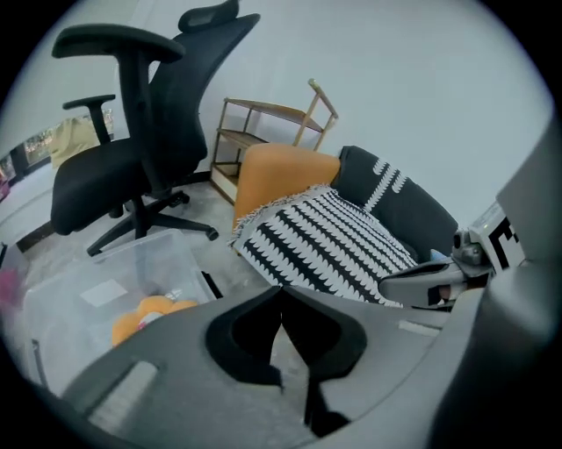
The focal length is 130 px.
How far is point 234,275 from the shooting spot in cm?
60.0

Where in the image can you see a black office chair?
[133,149]

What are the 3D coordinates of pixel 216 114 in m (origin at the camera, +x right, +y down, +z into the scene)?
(-0.460, -0.777, 0.730)

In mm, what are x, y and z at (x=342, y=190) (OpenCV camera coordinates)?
(349, -190, 710)

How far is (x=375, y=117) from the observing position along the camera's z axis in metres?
0.536

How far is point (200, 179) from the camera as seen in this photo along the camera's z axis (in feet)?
3.295

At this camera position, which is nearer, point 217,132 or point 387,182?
point 387,182

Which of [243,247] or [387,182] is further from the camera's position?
[387,182]

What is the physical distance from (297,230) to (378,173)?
59.7 centimetres

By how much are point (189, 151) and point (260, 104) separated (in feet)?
1.544

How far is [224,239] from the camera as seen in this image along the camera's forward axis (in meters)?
0.728

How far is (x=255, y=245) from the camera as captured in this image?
1.187ft

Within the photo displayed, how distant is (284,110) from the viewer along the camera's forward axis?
1.684 ft

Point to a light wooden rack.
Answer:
(277, 111)

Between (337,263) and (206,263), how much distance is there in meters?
0.580

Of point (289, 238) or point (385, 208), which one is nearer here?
point (289, 238)

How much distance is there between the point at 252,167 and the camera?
0.304 m

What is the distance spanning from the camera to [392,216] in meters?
0.590

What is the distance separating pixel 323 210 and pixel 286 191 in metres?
0.163
